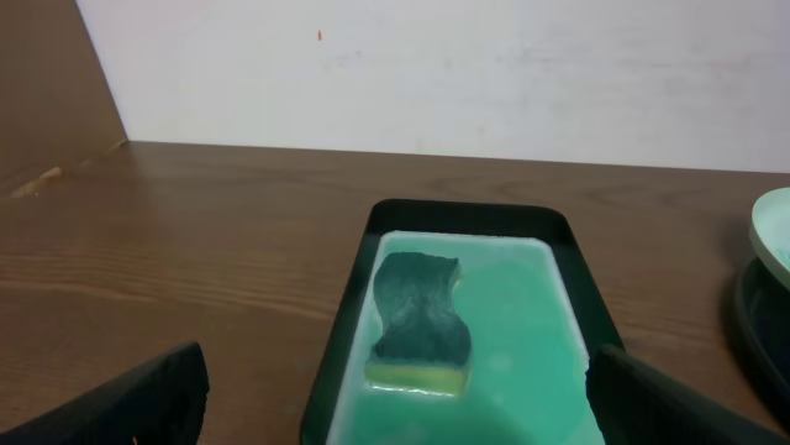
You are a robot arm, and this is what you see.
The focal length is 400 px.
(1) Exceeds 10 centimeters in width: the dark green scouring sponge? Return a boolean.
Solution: false
